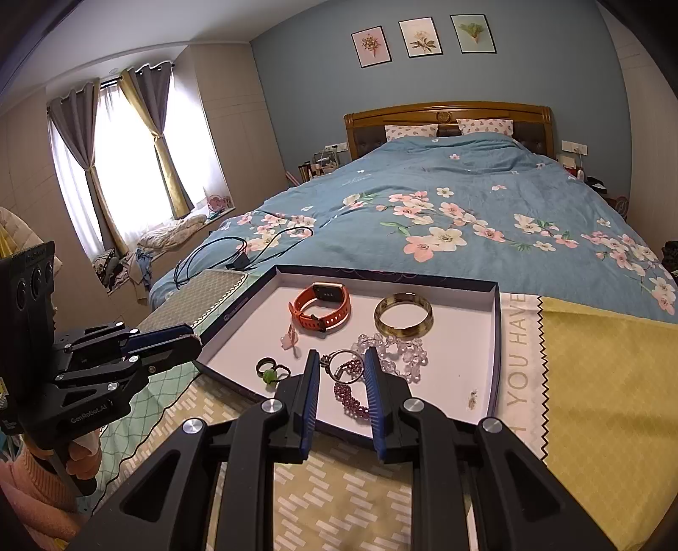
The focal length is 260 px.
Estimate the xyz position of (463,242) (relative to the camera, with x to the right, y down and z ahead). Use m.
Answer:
(0.262, -0.109, 0.503)

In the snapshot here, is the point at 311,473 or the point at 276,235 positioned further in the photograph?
the point at 276,235

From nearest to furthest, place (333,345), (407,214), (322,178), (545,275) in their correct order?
(333,345), (545,275), (407,214), (322,178)

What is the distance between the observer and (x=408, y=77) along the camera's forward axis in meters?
1.560

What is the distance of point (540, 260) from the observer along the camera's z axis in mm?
411

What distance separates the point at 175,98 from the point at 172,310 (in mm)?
2724

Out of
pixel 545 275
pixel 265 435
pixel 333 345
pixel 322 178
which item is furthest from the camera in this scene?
pixel 322 178

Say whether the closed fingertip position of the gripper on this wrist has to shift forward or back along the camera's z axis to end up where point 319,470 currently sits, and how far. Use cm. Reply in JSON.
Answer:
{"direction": "forward", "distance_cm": 3.0}

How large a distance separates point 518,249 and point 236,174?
2523 millimetres

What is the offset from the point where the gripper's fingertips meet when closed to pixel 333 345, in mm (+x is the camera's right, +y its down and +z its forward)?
(-8, 16, 132)

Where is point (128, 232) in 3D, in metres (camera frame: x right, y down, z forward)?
(-1.932, -0.554, 1.744)

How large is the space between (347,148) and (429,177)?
1669mm

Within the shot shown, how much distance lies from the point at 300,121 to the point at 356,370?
111.43 inches

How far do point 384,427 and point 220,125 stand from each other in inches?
108.26

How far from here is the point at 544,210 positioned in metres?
0.636

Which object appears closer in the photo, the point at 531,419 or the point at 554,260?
the point at 531,419

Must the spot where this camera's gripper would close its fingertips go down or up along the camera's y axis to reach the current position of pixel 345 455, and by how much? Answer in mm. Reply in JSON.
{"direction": "down", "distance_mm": 84}

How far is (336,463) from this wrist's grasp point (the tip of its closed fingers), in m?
0.095

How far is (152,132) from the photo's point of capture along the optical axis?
1.601 m

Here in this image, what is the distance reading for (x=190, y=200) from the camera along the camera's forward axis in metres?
2.152

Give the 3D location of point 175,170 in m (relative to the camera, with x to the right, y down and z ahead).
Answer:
(-1.595, -1.191, 1.935)

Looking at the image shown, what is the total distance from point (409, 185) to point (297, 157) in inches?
87.54

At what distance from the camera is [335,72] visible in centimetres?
179.0

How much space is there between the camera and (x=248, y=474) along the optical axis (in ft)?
0.164

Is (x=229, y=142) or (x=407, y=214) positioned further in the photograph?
(x=229, y=142)

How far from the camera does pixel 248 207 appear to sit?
96.71 inches

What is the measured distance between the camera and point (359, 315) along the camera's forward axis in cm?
29.1
